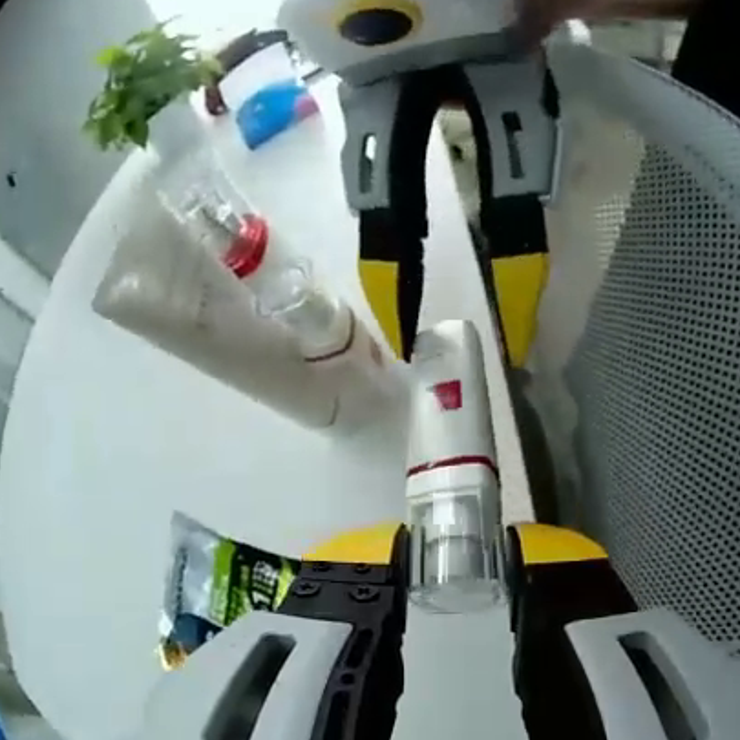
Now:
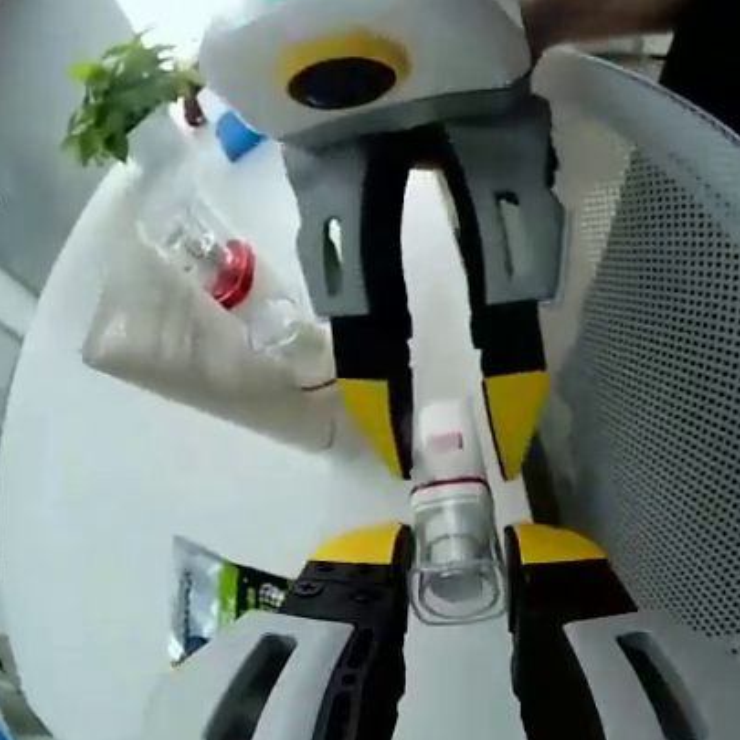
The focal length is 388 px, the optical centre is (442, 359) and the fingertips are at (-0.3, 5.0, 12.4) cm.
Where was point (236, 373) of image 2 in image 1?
[243, 337]
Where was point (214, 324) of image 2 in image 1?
[225, 289]
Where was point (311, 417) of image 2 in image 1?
[314, 392]
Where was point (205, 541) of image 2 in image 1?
[203, 517]
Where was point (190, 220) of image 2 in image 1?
[209, 190]
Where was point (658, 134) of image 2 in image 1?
[669, 125]
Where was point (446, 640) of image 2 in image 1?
[447, 637]
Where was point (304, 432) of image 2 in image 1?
[306, 406]
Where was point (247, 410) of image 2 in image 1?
[252, 377]
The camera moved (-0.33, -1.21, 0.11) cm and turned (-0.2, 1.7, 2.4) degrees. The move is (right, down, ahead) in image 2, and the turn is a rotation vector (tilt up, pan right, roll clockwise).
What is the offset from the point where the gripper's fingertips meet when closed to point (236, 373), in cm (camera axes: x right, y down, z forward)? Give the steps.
In image 1: (243, 337)
Lens distortion: too large to triangulate
Depth by eye ≈ 14.4 cm
Right of the camera ≈ -8.5 cm
Down from the camera ≈ 0.6 cm
From the fingertips = (right, down, depth) − fingertips = (-8.5, 0.6, 14.4) − (-0.3, 5.0, 12.4) = (-8.2, -4.4, 2.0) cm
Would the fingertips close on that exact spot? no
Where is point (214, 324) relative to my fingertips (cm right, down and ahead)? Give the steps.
In image 1: (225, 289)
Lens distortion: too large to triangulate
Depth by eye ≈ 13.8 cm
Right of the camera ≈ -9.3 cm
Down from the camera ≈ -1.4 cm
From the fingertips = (right, down, depth) − fingertips = (-9.3, -1.4, 13.8) − (-0.3, 5.0, 12.4) = (-9.0, -6.4, 1.4) cm
Would the fingertips close on that exact spot? no
